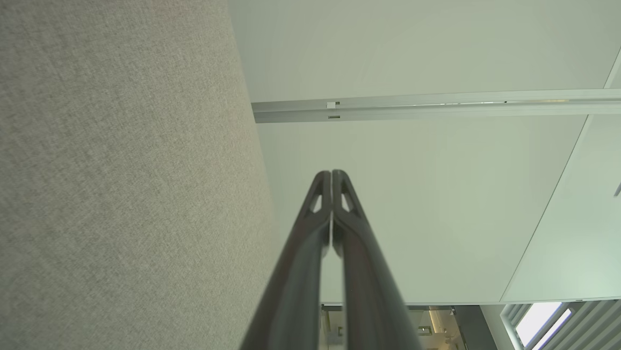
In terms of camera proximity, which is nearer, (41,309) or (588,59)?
(41,309)

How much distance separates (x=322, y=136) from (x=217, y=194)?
0.534m

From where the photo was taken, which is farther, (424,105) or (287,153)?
(287,153)

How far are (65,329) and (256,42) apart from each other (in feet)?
2.154

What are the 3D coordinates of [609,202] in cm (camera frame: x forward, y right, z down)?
(76.2, 96.9, 9.2)

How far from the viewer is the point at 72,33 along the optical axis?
5.37 inches

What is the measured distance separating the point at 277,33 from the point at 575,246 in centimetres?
122.7

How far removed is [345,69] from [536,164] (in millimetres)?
635

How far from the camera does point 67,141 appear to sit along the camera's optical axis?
0.455 feet

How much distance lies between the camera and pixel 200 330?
260mm

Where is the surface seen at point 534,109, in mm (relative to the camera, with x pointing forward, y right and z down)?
(639, 588, -170)

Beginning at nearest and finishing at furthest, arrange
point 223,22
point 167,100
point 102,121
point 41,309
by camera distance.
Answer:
1. point 41,309
2. point 102,121
3. point 167,100
4. point 223,22

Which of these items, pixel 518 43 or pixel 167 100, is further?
pixel 518 43

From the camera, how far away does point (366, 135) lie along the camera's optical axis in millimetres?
767

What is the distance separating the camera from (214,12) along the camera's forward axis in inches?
11.16

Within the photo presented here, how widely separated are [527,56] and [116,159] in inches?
32.37

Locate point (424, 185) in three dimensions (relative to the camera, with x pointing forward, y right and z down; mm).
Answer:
(829, 369, 33)

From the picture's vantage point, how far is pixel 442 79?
2.111 feet

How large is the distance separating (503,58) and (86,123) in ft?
2.592

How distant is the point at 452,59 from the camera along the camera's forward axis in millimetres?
614

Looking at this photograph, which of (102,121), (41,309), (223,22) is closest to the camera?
(41,309)

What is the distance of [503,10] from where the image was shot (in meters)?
0.540

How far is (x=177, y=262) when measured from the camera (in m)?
0.225
